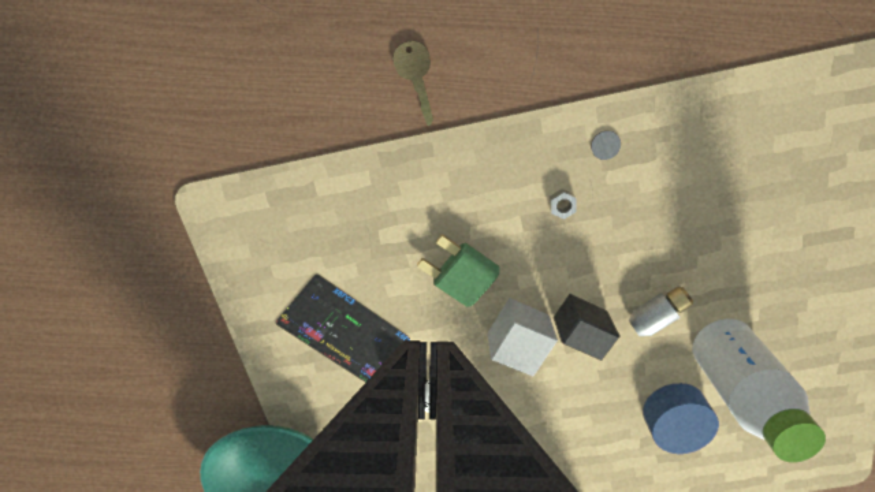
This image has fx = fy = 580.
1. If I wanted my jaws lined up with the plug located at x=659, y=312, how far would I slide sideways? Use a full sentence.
The side-to-side move that centers the gripper on the plug located at x=659, y=312 is 15.6 cm right.
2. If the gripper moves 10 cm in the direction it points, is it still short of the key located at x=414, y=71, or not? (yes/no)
yes
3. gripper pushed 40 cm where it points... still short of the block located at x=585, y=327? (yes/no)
no
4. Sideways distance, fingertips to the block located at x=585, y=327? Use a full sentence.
The left/right displacement of the block located at x=585, y=327 relative to the tool tip is 10.1 cm right.
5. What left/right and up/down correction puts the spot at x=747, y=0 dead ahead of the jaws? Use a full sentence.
Lining up the fingers on the spot at x=747, y=0 means moving them 18.2 cm right and 9.7 cm up.
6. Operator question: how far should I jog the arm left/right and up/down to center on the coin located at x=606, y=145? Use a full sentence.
To point right at the coin located at x=606, y=145, I need to shift 11.0 cm right and 1.2 cm up.
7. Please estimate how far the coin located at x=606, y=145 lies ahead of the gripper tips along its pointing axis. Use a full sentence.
Depth-wise, along the approach, the coin located at x=606, y=145 lies in front of the fingers by 22.4 cm.
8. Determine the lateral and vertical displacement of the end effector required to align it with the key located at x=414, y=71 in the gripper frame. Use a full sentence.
Centering the claw on the key located at x=414, y=71 means moving it 1.1 cm left and 5.8 cm up.
